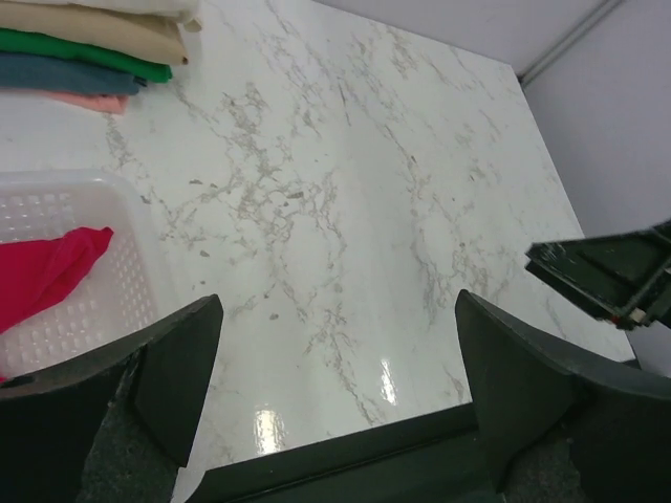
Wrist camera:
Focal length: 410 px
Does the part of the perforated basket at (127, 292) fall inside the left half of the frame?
yes
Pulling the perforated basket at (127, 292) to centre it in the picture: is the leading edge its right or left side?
right
